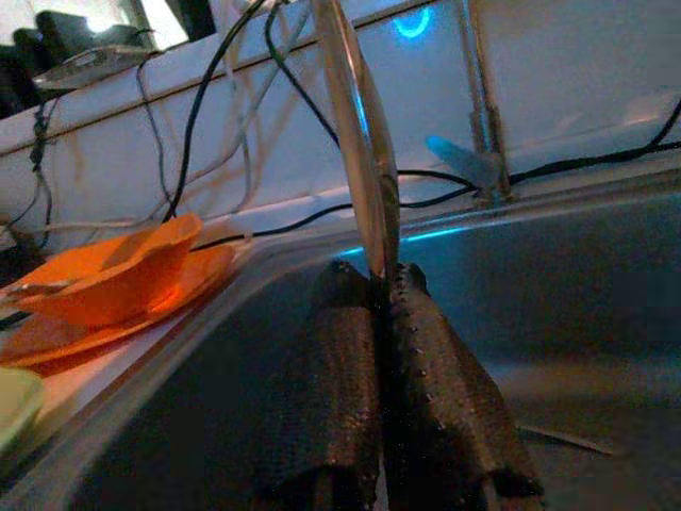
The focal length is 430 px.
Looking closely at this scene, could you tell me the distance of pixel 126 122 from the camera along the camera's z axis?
0.525 m

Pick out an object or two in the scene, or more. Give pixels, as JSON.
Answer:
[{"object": "metal spoon", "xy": [356, 137]}]

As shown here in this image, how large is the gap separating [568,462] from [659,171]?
254mm

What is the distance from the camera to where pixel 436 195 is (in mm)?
448

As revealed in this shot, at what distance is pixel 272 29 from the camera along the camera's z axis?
1.369ft

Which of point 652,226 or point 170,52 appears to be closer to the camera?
point 652,226

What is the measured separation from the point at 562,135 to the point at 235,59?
13.55 inches

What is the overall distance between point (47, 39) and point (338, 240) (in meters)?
0.496

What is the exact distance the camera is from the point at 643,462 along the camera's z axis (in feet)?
1.038

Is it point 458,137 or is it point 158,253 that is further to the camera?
point 458,137

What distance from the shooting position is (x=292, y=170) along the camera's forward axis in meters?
0.500

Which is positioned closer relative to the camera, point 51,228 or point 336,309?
point 336,309

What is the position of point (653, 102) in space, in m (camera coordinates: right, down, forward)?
(0.285, -0.134, 0.386)

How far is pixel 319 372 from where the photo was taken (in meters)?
0.062

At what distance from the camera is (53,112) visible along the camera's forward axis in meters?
0.539

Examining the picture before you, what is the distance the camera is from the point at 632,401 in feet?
1.168

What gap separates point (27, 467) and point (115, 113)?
1.387ft

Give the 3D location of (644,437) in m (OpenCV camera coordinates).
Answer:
(0.238, 0.147, 0.332)
